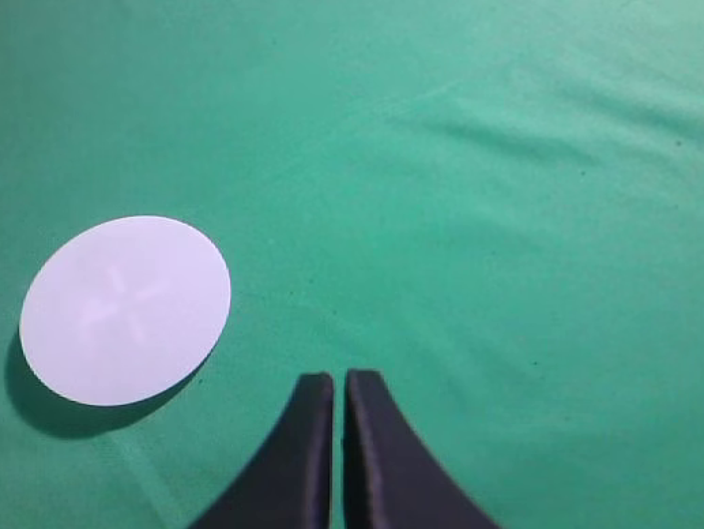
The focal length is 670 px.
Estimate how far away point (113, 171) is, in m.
0.45
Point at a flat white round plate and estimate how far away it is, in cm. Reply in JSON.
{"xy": [127, 308], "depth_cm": 38.2}
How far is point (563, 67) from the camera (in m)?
0.41
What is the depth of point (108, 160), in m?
0.45
